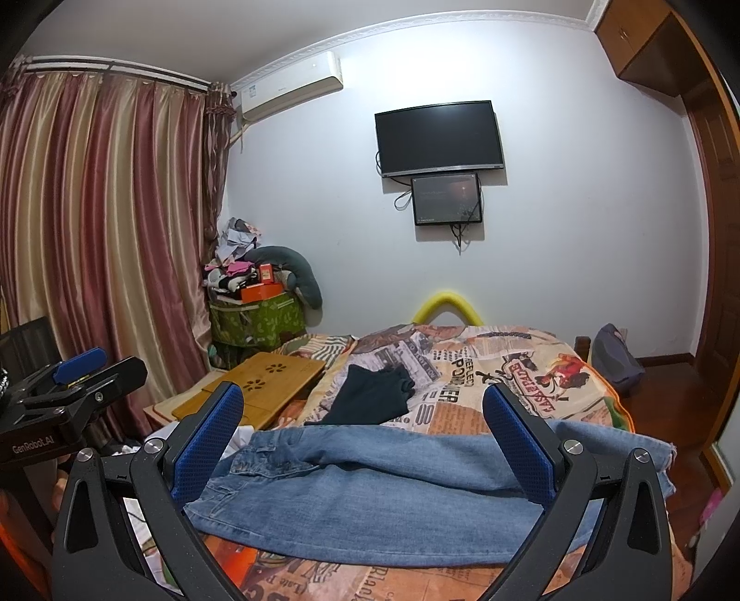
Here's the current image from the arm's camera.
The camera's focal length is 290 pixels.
What's nearer the camera in this picture, pixel [339, 481] or pixel [226, 141]? pixel [339, 481]
What's the camera's distance to pixel [184, 386]? Answer in feet. 4.9
How far does the camera sit from pixel [380, 511]? Answer in feet. 0.9
What's the depth of pixel [136, 332] in this frame? Answer in feet. 4.1
Out of pixel [241, 529] and pixel [314, 142], which one is the farther away? pixel [314, 142]
